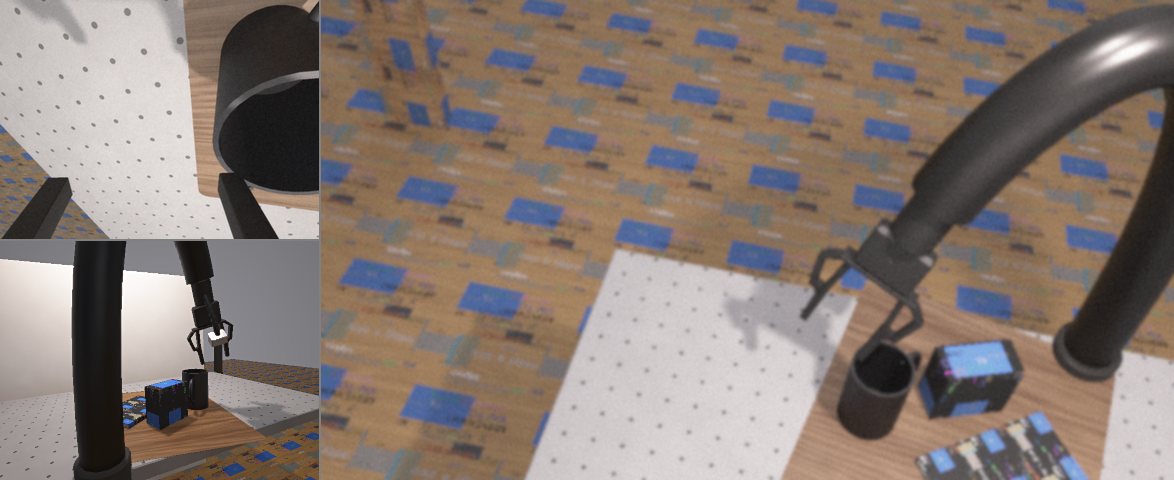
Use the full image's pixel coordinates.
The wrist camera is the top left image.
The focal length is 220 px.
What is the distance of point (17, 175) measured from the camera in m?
1.908

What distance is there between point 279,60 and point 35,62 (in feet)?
0.815

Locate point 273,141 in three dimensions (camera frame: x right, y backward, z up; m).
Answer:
(0.079, -0.151, -0.016)

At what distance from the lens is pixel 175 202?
0.357m

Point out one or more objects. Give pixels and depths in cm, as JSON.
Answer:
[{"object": "mug", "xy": [275, 114], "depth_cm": 17.3}]

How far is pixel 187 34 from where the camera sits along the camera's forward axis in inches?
7.31

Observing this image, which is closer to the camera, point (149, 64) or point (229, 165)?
point (229, 165)

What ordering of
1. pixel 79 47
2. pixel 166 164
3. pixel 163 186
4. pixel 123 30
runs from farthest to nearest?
pixel 163 186
pixel 166 164
pixel 79 47
pixel 123 30

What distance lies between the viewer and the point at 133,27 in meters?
0.194

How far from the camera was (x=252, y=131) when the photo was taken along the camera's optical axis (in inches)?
6.27

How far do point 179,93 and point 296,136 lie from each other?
11.2 cm

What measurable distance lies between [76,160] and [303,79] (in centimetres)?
32.3

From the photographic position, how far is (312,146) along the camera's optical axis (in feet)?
0.442

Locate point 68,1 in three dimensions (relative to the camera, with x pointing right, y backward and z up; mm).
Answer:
(-81, -194, 105)

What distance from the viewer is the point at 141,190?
1.179ft

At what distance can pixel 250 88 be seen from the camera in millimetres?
90

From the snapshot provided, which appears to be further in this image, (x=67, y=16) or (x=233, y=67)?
(x=67, y=16)

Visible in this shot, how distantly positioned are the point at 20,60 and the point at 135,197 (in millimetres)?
269
